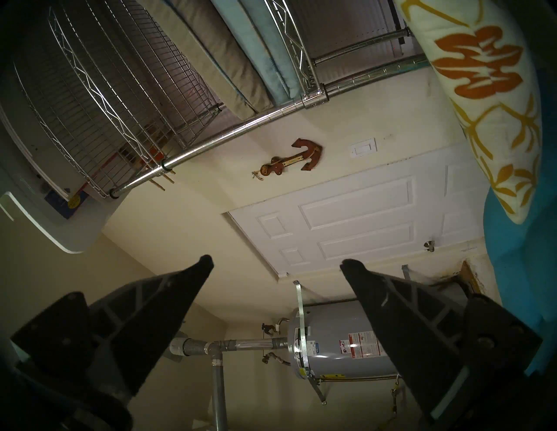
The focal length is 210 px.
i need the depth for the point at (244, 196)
About 46.3 inches.
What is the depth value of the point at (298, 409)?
About 66.9 inches.
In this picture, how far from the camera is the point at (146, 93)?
About 28.4 inches.
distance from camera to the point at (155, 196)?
About 48.8 inches.
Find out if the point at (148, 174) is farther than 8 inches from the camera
Yes.
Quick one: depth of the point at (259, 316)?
About 92.0 inches.
